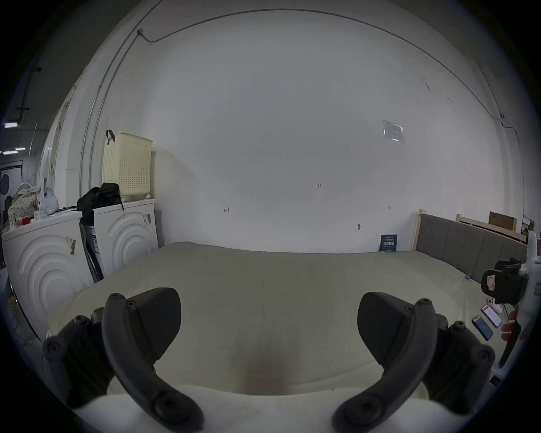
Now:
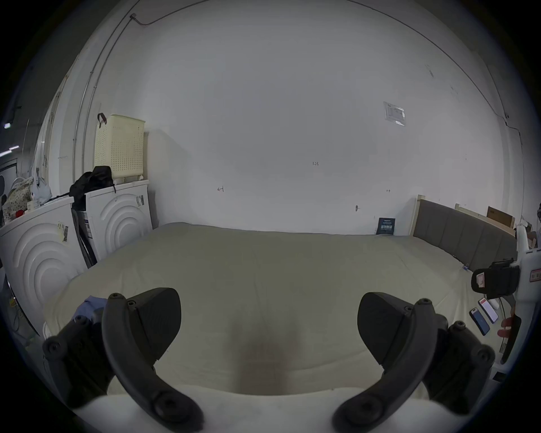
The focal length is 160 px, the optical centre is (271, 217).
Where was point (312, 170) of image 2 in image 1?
[314, 191]
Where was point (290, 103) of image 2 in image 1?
[291, 126]
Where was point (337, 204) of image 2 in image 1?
[339, 223]
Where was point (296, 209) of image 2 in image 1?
[299, 230]
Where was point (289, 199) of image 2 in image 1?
[292, 219]
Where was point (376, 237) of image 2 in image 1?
[379, 254]
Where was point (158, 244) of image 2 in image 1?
[164, 262]
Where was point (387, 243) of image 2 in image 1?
[389, 259]
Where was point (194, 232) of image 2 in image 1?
[200, 251]
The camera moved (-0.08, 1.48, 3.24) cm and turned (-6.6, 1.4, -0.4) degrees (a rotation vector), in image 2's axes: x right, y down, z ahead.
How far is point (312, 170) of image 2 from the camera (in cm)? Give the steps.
In image 1: (314, 191)
Lens distortion: small
With the camera's turn undone = (314, 191) rotated by (6.6, -1.4, 0.4) degrees = (311, 172)
Disparity in y = 172 − 170 = 2 px, too small to triangulate
Depth by eye ≈ 100.2 cm
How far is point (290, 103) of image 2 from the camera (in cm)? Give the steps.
In image 1: (291, 126)
Lens distortion: too large to triangulate
Depth by eye ≈ 88.6 cm
